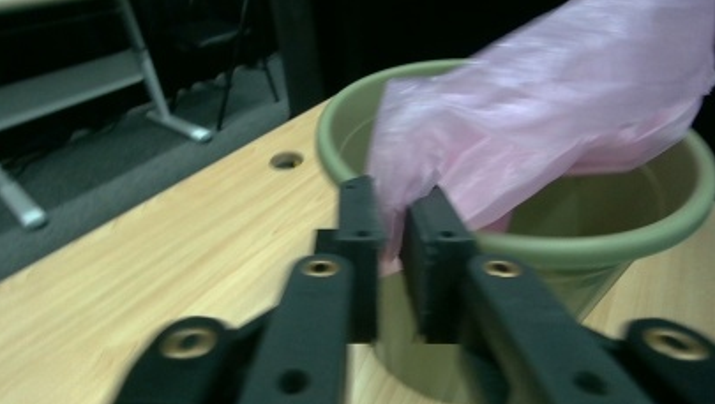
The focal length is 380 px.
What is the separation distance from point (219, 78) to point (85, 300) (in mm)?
2289

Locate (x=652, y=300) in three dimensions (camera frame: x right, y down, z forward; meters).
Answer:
(0.283, 0.095, 0.365)

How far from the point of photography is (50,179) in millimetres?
1661

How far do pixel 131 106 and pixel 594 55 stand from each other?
242.1cm

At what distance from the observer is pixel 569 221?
299mm

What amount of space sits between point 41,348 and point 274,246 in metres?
0.224

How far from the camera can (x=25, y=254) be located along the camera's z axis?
1.312 meters

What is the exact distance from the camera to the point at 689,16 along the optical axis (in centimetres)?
16.8

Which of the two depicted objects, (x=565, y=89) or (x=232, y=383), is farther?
(x=565, y=89)

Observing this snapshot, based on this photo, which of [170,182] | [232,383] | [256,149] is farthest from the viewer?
[170,182]

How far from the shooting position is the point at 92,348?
33.4 cm

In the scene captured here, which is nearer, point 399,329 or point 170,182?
point 399,329

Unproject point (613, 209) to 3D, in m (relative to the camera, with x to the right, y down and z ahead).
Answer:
(0.177, 0.005, 0.264)

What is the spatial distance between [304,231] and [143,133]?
6.126 feet

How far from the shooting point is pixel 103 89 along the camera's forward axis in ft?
5.835

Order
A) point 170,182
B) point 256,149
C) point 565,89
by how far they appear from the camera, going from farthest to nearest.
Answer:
point 170,182 > point 256,149 > point 565,89

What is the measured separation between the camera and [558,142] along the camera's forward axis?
0.141 m

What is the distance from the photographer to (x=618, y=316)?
0.351 meters

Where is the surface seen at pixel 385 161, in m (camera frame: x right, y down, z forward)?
(0.009, -0.012, 0.117)

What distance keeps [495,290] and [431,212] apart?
0.096ft

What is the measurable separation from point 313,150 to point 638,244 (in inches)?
18.94

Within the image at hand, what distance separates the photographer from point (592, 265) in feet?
0.505

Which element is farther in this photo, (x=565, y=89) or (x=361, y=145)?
(x=361, y=145)
